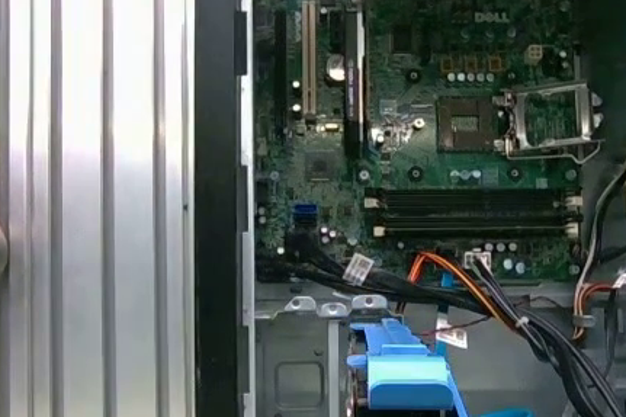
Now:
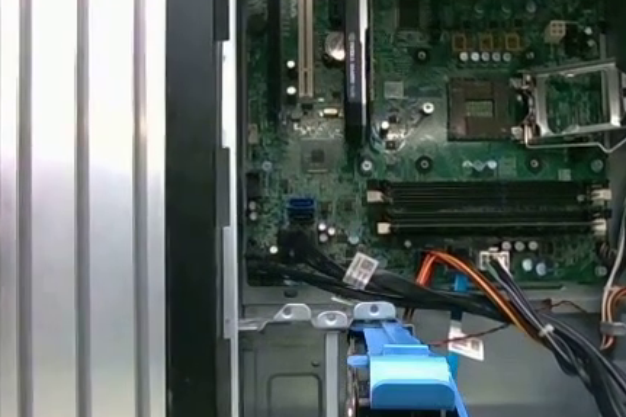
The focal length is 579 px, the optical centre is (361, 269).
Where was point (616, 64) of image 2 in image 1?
[587, 85]
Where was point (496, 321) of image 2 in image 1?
[478, 314]
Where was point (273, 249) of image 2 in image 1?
[280, 249]
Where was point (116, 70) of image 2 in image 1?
[138, 88]
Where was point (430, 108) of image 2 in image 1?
[421, 123]
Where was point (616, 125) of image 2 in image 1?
[587, 139]
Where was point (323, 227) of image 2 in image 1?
[325, 230]
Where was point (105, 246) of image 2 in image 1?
[128, 247]
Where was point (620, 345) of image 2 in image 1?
[589, 335]
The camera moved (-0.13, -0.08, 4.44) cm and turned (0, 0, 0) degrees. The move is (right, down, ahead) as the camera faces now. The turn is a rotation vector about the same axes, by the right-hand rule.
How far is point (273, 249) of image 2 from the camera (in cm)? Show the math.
In image 1: (280, 249)
Lens distortion: small
Corrected for the turn = (280, 249) rotated by (0, 0, 0) degrees = (280, 249)
Parallax in x = 280 - 273 = 7 px, too small to triangulate
Estimated depth ≈ 37.1 cm
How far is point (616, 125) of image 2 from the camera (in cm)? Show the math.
In image 1: (587, 139)
Lens distortion: small
Corrected for the turn = (587, 139) rotated by (0, 0, 0) degrees = (587, 139)
Parallax in x = 587 - 616 = -29 px
Pixels from centre = 587 - 361 = 226 px
Depth = (focal length × move right - pixels from centre × move ahead) / parallax = (579 × (-0.13) - 226 × 4.44) / (-29) = (-75.27 - 1003.44) / (-29) = -1078.71 / (-29) = 37.2 cm
